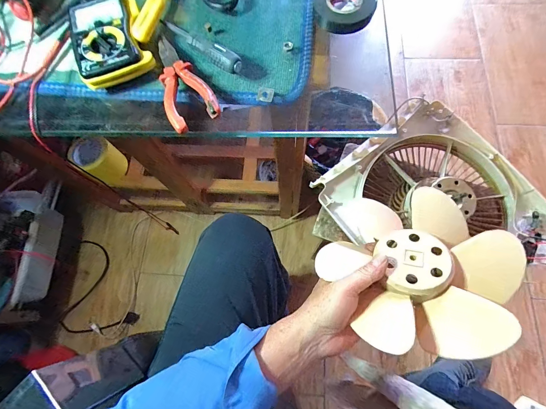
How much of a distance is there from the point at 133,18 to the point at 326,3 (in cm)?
22.5

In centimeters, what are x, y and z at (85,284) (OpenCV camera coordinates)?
(-59.5, 25.6, 91.9)

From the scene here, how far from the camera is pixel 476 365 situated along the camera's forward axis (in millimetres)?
767

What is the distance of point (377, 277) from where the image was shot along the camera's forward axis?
0.340 metres

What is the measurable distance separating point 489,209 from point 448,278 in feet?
1.067

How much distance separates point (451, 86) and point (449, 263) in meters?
1.031

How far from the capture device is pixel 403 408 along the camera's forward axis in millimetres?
456

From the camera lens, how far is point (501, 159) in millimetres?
553

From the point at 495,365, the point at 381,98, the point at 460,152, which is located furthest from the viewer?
the point at 381,98

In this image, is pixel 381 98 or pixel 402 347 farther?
pixel 381 98

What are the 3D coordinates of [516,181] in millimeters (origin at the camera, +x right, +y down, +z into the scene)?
(460, -43, 548)

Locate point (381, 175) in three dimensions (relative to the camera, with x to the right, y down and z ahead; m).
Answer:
(0.216, -0.058, 0.573)

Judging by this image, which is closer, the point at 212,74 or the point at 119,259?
the point at 212,74

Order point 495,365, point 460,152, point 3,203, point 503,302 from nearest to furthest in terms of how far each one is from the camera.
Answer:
point 503,302 < point 460,152 < point 3,203 < point 495,365

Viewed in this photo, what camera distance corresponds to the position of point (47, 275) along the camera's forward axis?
2.586 feet

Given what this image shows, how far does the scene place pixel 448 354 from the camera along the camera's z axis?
0.303 meters

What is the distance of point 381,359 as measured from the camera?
83.8 cm

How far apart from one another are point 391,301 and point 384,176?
0.988 feet

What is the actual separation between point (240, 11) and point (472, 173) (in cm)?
52.1

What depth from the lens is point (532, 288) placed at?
0.853 metres

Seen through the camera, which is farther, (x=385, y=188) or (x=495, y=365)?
(x=495, y=365)

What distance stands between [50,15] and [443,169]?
0.689 meters

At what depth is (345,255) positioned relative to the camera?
40.0 cm
